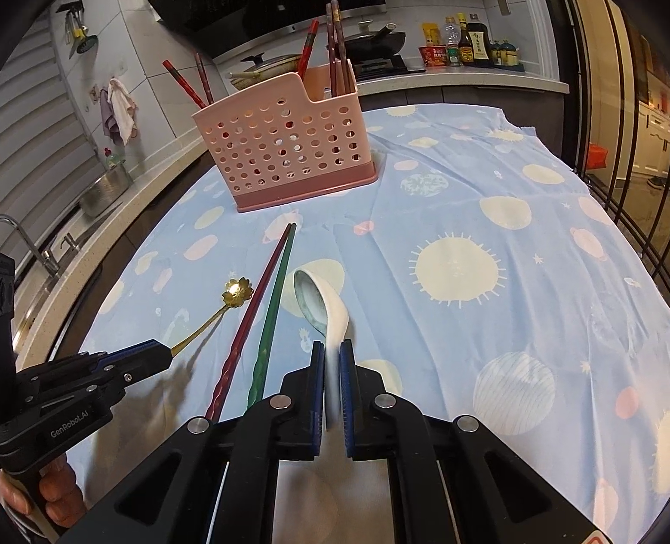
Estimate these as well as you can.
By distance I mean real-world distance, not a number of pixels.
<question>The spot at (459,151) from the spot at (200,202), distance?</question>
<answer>0.419 m.</answer>
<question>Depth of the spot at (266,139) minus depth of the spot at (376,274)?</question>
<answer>0.066 m.</answer>
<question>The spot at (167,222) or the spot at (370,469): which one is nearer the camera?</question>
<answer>The spot at (370,469).</answer>
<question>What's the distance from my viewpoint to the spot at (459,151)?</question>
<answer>0.302 m.</answer>
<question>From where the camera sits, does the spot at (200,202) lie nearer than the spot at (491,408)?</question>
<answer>No.</answer>
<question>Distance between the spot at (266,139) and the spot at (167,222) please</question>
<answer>0.284 m.</answer>
